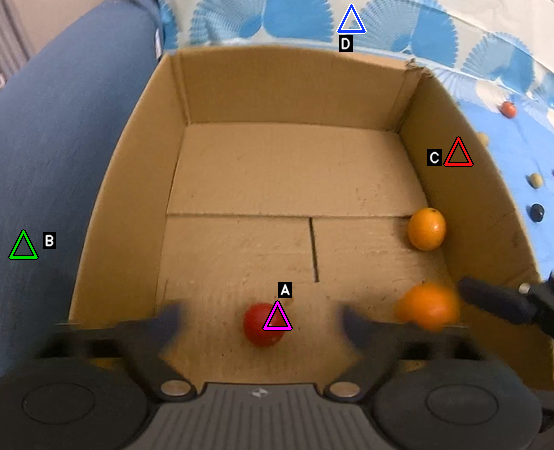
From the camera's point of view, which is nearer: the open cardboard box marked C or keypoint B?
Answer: keypoint B
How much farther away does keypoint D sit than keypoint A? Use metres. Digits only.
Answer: 0.234
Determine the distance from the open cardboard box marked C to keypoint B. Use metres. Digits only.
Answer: 0.357
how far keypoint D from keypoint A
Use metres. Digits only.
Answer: 0.527
